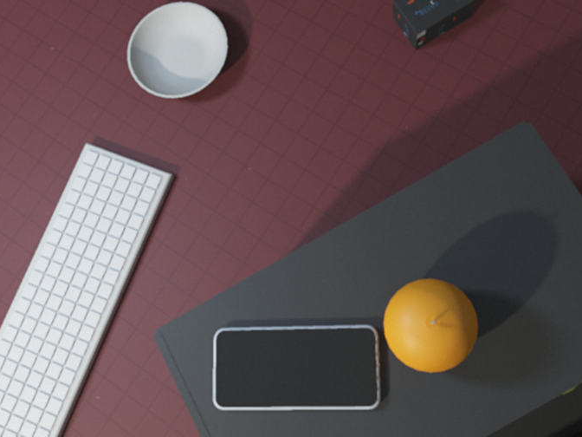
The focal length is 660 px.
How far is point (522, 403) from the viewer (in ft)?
1.793

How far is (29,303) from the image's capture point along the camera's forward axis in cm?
84.6

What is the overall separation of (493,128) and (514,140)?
0.238 metres

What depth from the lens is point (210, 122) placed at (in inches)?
34.67

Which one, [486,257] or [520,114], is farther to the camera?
[520,114]

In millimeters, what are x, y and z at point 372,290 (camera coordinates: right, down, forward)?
(73, 64, 584)

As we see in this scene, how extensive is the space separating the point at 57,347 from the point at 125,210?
7.52 inches

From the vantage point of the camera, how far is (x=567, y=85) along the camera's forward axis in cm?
82.1

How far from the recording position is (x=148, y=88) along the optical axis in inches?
34.15

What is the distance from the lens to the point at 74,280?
844 millimetres

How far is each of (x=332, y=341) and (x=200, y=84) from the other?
1.468 feet

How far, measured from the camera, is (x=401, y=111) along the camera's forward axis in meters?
0.845

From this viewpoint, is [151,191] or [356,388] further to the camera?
[151,191]

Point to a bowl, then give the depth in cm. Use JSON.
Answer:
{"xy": [177, 49], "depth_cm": 90.6}

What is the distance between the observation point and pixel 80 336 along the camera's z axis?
82.7 cm

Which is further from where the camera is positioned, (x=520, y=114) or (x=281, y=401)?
(x=520, y=114)

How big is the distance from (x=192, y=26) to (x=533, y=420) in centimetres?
64.8

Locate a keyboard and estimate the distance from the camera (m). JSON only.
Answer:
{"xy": [66, 299], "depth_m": 0.843}

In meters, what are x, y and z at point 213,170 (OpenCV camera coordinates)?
(-0.102, -0.063, 0.866)

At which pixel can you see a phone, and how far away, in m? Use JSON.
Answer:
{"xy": [296, 368], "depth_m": 0.572}
